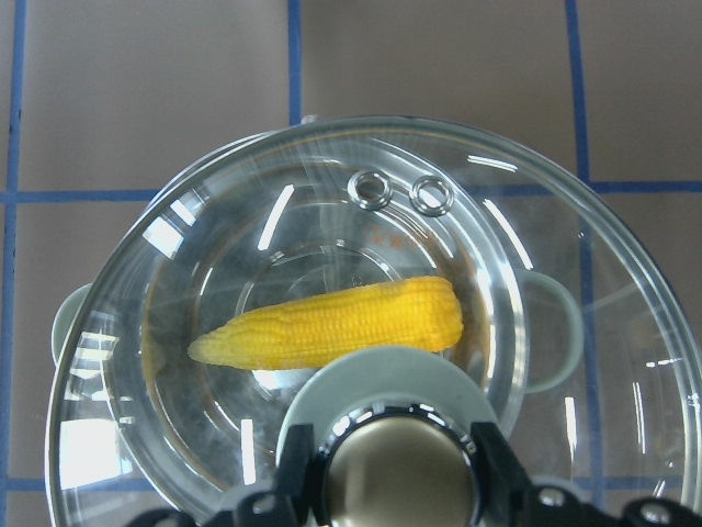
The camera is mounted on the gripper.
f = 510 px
Q: Next: the point at (676,103) or the point at (478,288), which is closer to the camera?
A: the point at (478,288)
Q: which one closer to camera, the point at (3,228) or the point at (91,482)?
A: the point at (91,482)
Q: Could you estimate how far the point at (106,313) is from the camera?
A: 8.0 inches
Q: is the camera less than 3 inches away from the point at (132,371)
A: nope
Q: Tell me the distance from the camera to the point at (616,170).
A: 16.6 inches
Q: what's the real distance the point at (616,170) to the point at (91,482)
A: 16.7 inches
